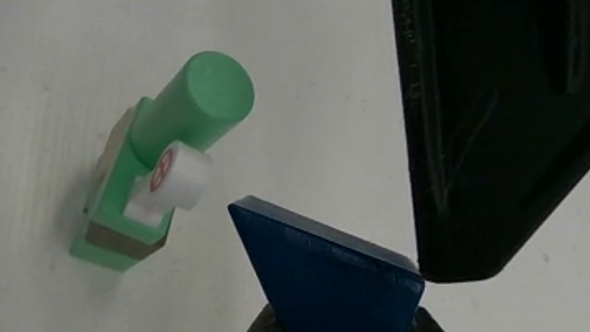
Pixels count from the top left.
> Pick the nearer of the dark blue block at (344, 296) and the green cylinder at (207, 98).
dark blue block
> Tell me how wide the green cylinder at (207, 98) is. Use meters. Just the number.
0.027
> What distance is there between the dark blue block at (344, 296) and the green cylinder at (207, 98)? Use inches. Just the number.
5.4
